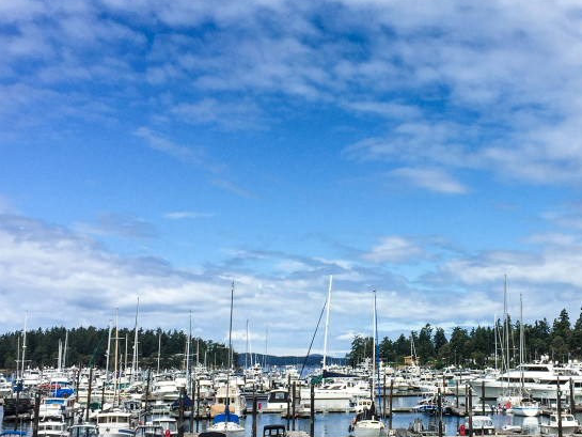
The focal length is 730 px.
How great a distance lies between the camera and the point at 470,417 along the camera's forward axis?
2886 inches

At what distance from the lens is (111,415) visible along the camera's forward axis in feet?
256

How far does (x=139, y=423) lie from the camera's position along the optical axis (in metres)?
83.3

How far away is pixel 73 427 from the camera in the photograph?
70961mm

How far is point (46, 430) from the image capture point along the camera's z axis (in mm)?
77493

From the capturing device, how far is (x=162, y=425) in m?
78.3

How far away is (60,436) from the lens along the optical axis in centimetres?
7798

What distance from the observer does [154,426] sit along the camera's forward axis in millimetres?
75402

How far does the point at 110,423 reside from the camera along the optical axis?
75733mm
